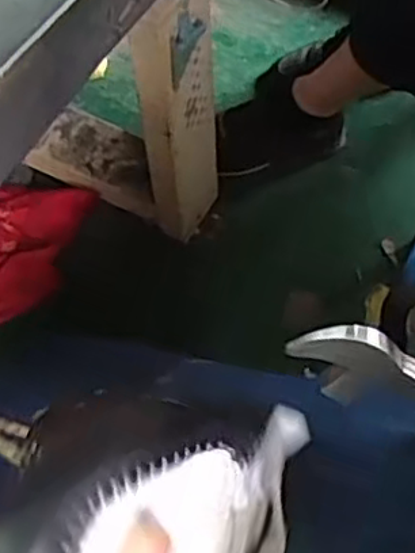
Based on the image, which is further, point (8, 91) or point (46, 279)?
point (46, 279)

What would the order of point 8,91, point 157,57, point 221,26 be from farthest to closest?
point 221,26, point 157,57, point 8,91

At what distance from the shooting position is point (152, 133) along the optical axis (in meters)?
0.914

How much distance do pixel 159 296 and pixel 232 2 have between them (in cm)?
68.6

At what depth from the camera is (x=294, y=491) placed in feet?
1.496

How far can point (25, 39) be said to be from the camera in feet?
1.372

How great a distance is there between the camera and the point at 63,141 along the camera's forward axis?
116.0cm

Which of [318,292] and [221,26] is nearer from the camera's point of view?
[318,292]

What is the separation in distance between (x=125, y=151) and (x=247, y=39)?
375mm

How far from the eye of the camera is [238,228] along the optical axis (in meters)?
1.160

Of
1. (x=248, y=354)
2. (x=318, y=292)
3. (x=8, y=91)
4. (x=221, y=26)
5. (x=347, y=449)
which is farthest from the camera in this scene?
(x=221, y=26)

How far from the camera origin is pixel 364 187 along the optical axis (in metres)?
1.221

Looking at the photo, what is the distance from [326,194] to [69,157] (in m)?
0.387

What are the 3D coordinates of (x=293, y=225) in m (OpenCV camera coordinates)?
(0.126, -0.075, 1.174)

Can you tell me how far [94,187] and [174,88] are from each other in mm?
307

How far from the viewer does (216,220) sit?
3.822 ft

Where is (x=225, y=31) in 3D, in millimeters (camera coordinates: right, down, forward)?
(32, -430, 1379)

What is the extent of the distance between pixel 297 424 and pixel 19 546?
0.234 metres

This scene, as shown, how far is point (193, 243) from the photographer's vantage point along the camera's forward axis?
112.6 centimetres

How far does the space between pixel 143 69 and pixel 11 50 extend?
427 mm

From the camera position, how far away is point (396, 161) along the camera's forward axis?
1239 mm

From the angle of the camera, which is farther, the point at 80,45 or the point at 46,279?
the point at 46,279

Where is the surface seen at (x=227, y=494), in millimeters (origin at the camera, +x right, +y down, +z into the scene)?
(7, 73, 280)
